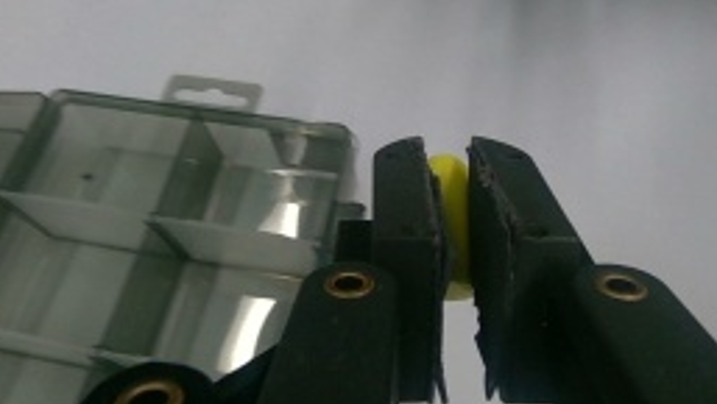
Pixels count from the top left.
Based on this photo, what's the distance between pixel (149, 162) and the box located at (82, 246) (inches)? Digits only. 1.8
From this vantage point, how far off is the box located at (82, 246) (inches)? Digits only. 10.6
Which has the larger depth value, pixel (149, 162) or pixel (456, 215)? pixel (149, 162)
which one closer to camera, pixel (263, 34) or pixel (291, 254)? pixel (291, 254)
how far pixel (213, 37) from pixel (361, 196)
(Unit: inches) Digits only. 5.0
